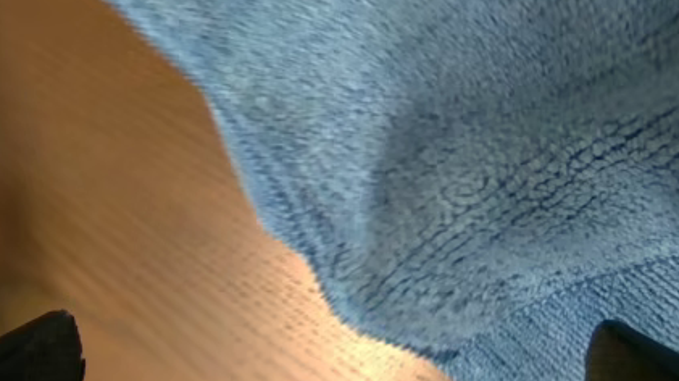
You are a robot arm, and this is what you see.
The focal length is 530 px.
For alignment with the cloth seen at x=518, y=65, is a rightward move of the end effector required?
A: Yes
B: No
A
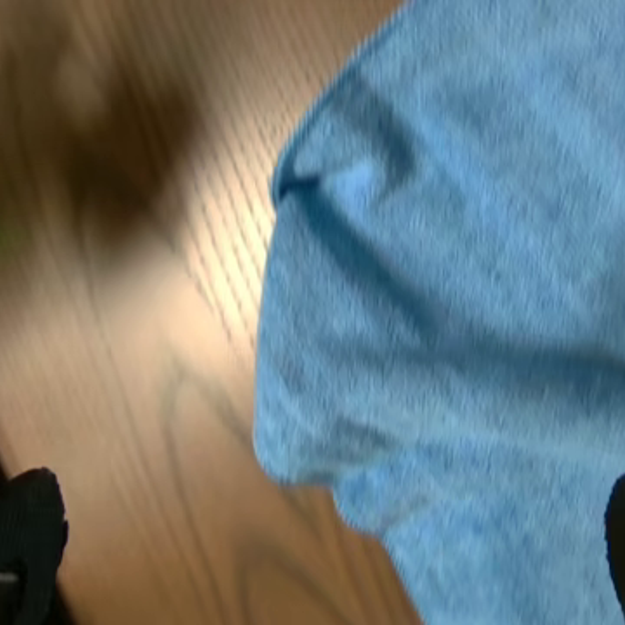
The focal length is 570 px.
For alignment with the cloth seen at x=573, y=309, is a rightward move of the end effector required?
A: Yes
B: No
A
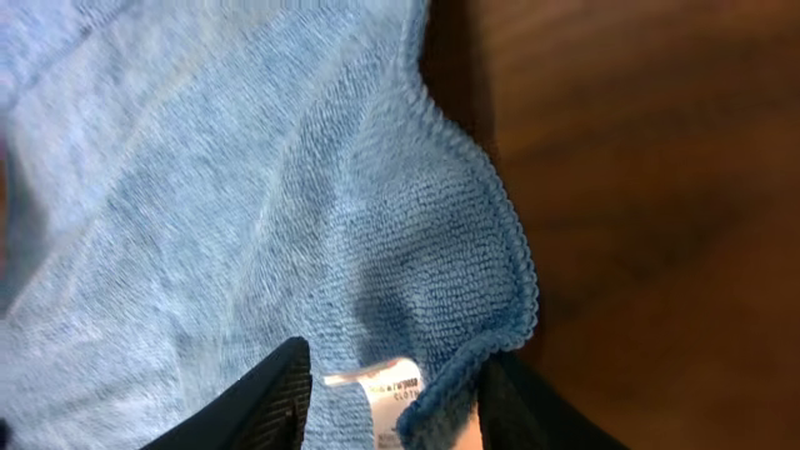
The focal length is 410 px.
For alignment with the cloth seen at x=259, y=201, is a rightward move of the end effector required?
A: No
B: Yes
A
